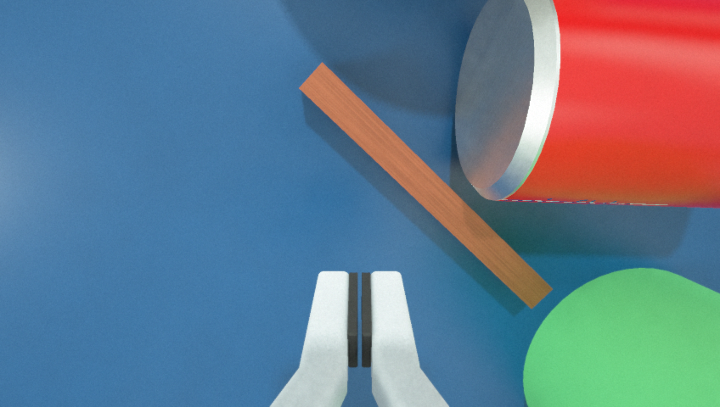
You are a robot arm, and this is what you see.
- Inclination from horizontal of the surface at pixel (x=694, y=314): 89°
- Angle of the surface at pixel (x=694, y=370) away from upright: 1°
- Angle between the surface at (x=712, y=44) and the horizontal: 26°
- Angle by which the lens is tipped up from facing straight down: 15°
